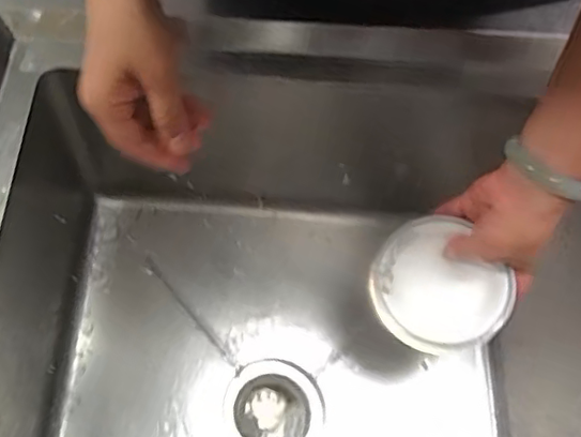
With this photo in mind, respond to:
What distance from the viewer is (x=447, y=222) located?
59.2 centimetres

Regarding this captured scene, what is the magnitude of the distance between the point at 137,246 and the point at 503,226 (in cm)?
43.4

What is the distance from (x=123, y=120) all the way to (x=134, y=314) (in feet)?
1.298

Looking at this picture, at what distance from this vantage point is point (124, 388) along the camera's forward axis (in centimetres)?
71.1

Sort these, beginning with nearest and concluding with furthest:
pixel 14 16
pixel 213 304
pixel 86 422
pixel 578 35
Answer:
pixel 578 35, pixel 14 16, pixel 86 422, pixel 213 304

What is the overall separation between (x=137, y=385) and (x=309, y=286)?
236 mm

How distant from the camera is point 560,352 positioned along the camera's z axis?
0.646 meters

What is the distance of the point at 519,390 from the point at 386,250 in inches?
9.14

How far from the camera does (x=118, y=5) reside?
37.3 centimetres

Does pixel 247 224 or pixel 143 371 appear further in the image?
pixel 247 224

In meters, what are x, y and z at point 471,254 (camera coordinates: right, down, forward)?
(0.152, 0.029, 0.576)

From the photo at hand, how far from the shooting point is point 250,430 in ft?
2.350

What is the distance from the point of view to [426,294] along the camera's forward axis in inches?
23.90

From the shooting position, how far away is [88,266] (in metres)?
0.741

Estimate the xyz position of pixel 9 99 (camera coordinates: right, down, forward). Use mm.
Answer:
(-252, -107, 517)

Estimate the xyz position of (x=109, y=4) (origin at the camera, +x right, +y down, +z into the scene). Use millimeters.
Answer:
(-115, -136, 373)

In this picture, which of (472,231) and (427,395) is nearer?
(472,231)

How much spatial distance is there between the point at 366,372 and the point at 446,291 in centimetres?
18.7

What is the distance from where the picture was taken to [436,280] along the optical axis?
0.610 meters

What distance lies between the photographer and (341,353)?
2.472 feet

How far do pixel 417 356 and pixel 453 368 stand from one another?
0.039m

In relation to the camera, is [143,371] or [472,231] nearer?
[472,231]

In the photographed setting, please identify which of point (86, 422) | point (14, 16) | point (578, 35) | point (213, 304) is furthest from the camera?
point (213, 304)
